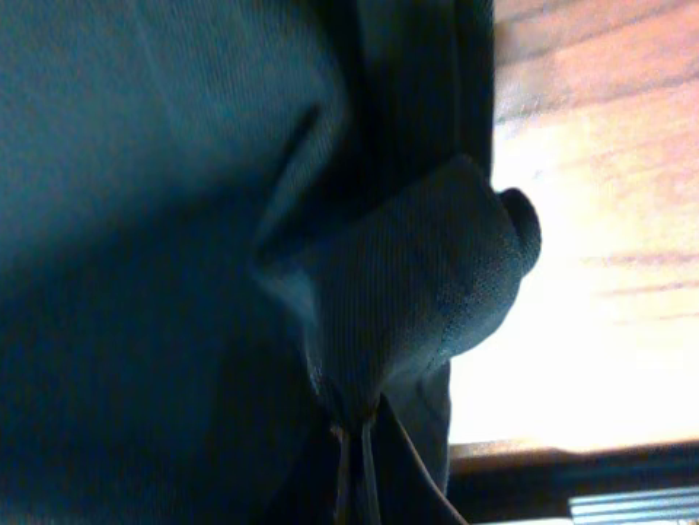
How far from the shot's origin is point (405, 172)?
113 mm

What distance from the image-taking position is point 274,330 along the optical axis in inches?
5.79

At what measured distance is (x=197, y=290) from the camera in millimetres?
143

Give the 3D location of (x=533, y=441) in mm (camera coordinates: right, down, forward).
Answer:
(94, 91, 240)

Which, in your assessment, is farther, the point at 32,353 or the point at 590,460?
the point at 590,460

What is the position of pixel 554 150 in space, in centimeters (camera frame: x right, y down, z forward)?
(5.1, -2.8, 11.7)

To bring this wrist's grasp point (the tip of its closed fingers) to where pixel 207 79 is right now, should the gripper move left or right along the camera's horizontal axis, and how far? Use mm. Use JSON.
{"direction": "left", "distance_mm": 31}

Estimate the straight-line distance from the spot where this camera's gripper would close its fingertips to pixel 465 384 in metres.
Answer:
0.116

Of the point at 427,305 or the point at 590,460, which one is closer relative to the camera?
the point at 427,305

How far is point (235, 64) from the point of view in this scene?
9.9cm

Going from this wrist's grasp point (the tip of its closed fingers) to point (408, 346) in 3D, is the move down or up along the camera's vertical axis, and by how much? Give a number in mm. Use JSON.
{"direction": "up", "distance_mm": 17}

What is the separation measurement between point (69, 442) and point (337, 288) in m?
0.117

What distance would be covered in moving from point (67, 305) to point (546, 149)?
0.147 meters

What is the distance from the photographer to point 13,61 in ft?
0.326

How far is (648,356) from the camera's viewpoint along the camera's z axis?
184 mm

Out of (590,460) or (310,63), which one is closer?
(310,63)

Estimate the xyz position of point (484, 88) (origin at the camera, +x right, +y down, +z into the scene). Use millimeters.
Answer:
(30, -38, 104)

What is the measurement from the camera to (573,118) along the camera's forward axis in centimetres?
11.1

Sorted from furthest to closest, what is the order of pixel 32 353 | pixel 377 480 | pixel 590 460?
pixel 590 460, pixel 32 353, pixel 377 480

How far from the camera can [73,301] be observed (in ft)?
0.484

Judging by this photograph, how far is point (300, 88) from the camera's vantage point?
10.2cm

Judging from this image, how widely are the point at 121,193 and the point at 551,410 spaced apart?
0.198 m

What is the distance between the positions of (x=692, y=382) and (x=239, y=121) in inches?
8.29

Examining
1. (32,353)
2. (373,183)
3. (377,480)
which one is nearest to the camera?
(377,480)

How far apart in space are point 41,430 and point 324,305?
119mm

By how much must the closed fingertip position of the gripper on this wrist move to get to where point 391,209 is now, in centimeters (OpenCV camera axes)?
(0.9, -4.6, 0.9)

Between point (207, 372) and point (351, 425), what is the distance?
0.089 meters
